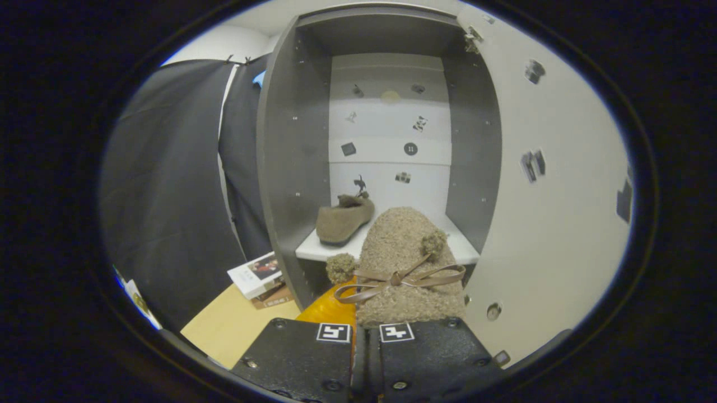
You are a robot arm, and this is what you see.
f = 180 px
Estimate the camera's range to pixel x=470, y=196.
Approximately 34.5 cm.
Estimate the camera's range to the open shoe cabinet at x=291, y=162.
Approximately 30.5 cm.
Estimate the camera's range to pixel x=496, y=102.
Approximately 18.7 cm.
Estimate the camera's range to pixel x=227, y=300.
Approximately 45.9 cm.
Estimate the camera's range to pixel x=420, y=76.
Approximately 40.0 cm.
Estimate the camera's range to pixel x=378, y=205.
Approximately 54.6 cm.
